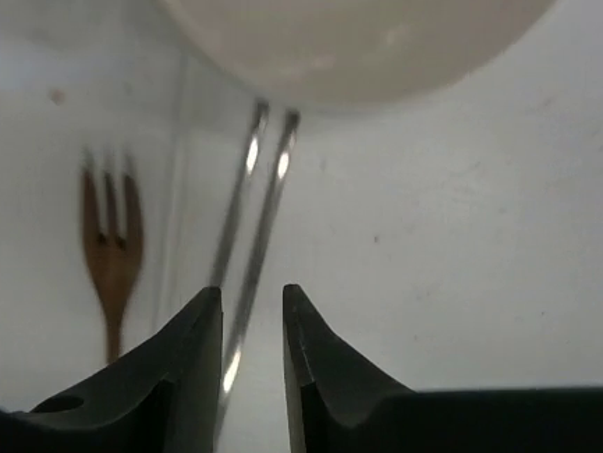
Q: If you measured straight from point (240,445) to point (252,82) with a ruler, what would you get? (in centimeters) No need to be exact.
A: 23
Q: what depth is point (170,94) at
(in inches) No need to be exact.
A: 7
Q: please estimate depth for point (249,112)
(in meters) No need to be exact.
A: 0.19
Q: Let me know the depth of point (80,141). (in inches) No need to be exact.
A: 8
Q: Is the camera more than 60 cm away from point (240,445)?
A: No
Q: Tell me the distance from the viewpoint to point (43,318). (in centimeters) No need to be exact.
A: 23
